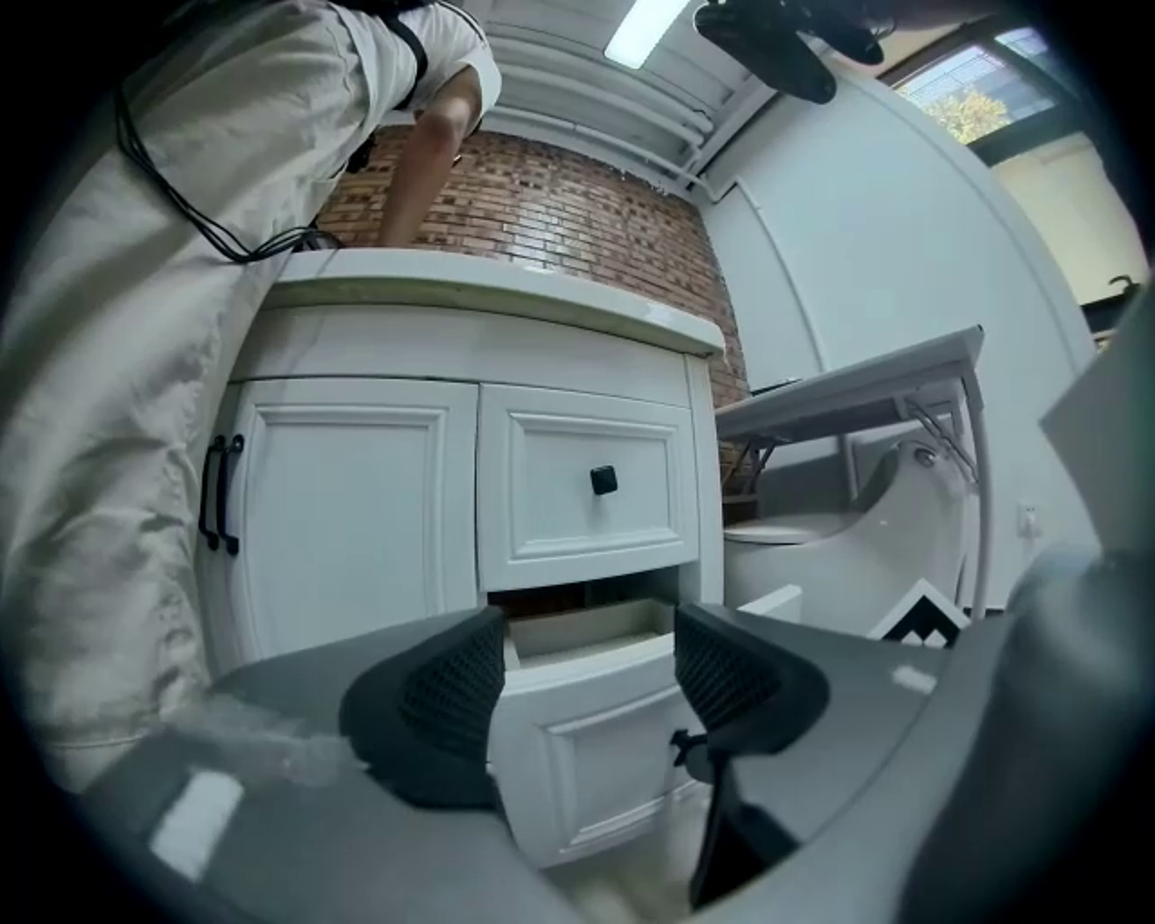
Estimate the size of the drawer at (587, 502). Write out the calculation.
Physical size ≈ 20.8 cm
Opposite edges: (585, 394), (589, 578)
Apparent size = √((589 − 585)² + (578 − 394)²) = 184 px
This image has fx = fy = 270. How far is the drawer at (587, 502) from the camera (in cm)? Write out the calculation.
Depth = focal length × physical size ÷ apparent size = 270 × 20.8 ÷ 184 = 30.5 cm
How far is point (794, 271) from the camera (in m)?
0.83
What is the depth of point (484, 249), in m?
0.76
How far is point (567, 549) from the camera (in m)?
0.28
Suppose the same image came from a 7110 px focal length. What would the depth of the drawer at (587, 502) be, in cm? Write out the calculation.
Depth = focal length × physical size ÷ apparent size = 7110 × 20.8 ÷ 184 = 803.7 cm
